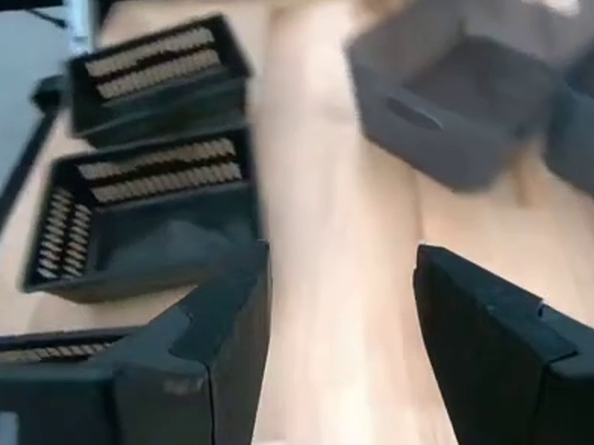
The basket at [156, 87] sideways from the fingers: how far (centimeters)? Should be 15.3 cm left.
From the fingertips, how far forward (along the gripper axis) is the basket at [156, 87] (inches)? 14.7 in more.
